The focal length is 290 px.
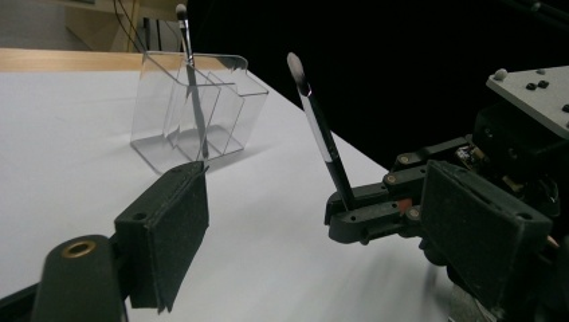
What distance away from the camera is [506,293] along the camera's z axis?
0.209 ft

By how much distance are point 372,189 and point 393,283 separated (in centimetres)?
16.9

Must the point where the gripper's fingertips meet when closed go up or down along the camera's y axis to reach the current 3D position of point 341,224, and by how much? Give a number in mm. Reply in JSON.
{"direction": "down", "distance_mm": 29}

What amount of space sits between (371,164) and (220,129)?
29.1 cm

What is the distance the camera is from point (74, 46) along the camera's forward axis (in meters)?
1.58

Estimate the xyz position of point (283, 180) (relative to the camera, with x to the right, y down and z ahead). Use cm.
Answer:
(-0.1, 2.4, 36.4)

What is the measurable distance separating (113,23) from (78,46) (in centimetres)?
32.1

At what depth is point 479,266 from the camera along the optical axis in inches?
2.78

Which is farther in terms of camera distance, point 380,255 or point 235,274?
point 380,255

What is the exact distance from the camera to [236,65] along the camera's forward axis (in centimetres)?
34.5

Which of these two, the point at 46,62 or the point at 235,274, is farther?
the point at 46,62

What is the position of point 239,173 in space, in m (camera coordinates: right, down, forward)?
(-0.052, 0.015, 0.338)

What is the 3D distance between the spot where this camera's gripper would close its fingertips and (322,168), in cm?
31.4

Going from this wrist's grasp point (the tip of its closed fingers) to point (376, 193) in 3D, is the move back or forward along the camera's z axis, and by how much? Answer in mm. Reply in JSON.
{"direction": "forward", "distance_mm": 66}

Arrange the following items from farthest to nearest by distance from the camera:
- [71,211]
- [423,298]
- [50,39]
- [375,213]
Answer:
[50,39], [423,298], [71,211], [375,213]

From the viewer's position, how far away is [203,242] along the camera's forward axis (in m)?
0.25

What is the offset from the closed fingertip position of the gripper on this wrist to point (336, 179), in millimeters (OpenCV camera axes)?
(16, 2, 35)

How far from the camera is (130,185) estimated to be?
10.28 inches

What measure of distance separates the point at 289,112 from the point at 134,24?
4.258 ft

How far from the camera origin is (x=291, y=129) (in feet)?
1.58

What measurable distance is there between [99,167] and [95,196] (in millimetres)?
37

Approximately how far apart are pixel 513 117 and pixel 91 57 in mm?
521

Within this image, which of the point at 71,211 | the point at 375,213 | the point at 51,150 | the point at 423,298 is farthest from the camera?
the point at 423,298

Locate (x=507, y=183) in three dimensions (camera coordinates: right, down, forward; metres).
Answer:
(0.137, 0.014, 0.178)

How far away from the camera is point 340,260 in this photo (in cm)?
29.4

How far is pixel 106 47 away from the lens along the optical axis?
1.55 meters
